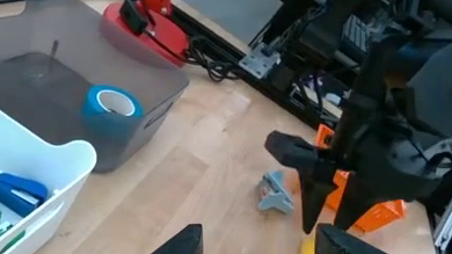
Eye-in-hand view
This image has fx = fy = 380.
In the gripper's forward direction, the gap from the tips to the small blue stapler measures 6.5 in.
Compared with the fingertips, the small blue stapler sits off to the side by 6.5 in left.
